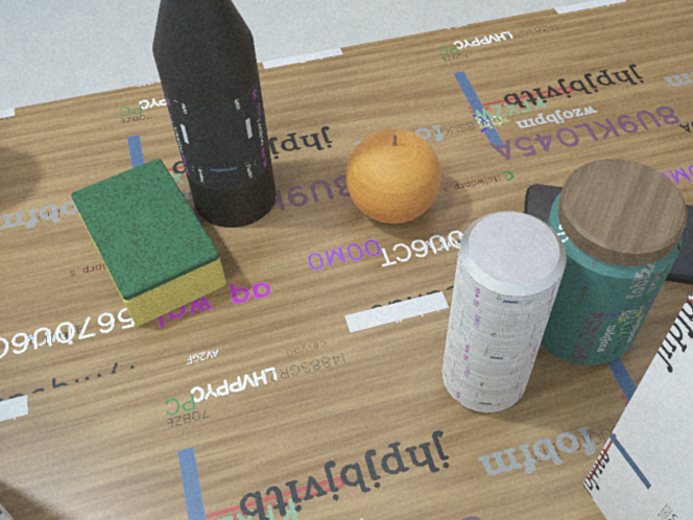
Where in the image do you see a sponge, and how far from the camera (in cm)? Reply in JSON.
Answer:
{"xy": [149, 240], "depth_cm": 52.5}

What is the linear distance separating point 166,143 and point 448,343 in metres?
0.29

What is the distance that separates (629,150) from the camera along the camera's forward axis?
2.011 ft

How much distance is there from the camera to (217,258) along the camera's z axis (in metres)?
0.52

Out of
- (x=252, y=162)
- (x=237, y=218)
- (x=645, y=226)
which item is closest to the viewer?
(x=645, y=226)

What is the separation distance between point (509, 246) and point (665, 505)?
14.4cm

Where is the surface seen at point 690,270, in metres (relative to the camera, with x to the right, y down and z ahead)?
(0.234, 0.007, 0.534)

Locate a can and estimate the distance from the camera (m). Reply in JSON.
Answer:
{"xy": [500, 308], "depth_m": 0.390}

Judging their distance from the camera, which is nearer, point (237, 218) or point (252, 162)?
point (252, 162)

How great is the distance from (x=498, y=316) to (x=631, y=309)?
10.0 centimetres

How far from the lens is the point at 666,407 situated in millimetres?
344

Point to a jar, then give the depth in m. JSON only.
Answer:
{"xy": [611, 256], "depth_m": 0.413}

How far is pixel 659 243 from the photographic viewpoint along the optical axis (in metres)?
0.41

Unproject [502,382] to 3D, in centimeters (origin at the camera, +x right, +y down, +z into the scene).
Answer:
(8.8, 6.9, 45.0)

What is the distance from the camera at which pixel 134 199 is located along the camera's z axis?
546mm

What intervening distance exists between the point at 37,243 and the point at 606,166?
15.24 inches

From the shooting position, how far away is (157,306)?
1.716 ft

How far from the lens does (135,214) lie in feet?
1.77

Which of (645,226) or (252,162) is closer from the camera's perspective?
(645,226)

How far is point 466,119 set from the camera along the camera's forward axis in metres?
0.64
